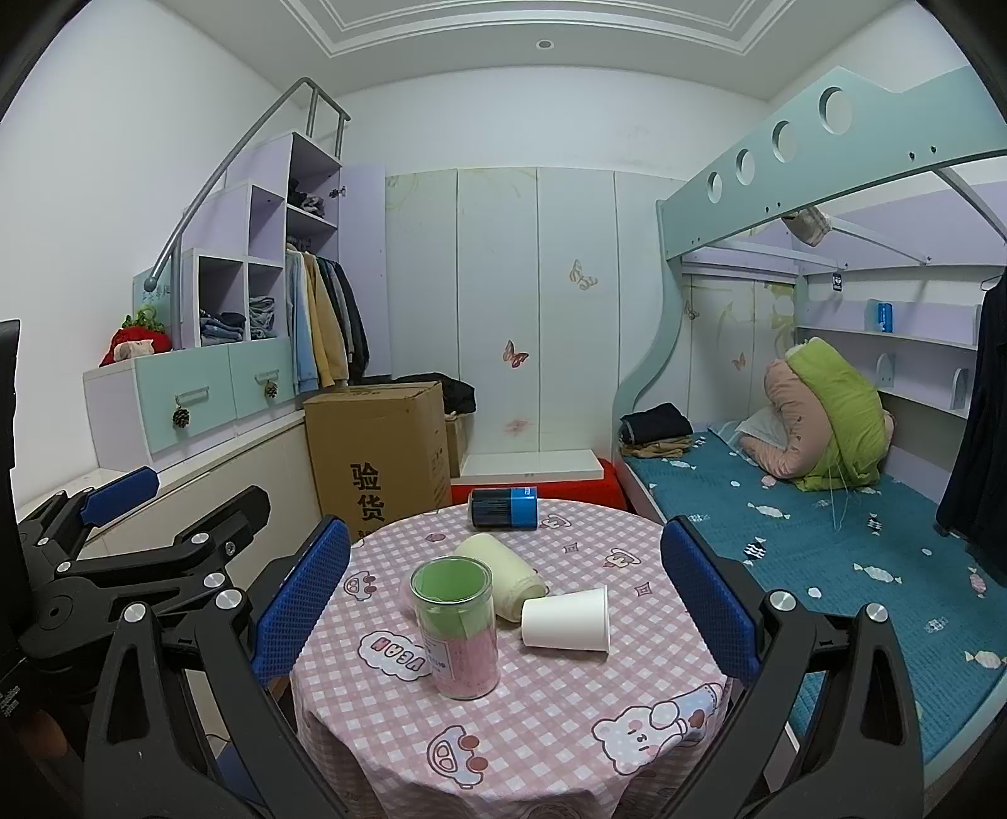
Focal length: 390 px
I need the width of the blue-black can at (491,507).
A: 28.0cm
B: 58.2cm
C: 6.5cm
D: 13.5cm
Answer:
C: 6.5cm
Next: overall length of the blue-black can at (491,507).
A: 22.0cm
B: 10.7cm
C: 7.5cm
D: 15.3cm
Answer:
B: 10.7cm
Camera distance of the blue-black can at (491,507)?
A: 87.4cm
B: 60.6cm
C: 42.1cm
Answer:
B: 60.6cm
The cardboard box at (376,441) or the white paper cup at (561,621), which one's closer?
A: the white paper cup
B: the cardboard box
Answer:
A: the white paper cup
